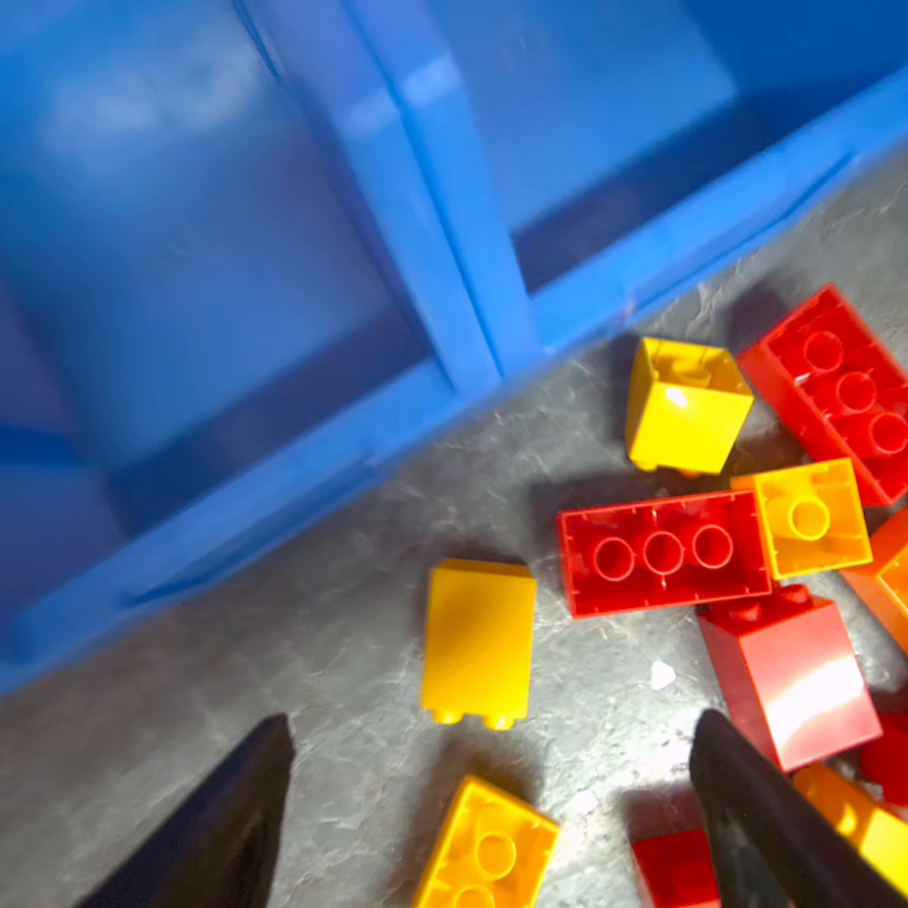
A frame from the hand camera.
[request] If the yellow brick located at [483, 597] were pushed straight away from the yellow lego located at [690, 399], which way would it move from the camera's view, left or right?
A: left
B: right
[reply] A: left
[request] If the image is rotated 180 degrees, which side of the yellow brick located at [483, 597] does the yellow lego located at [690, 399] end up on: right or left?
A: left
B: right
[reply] A: left
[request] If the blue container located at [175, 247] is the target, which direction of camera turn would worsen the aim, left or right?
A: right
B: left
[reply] A: right
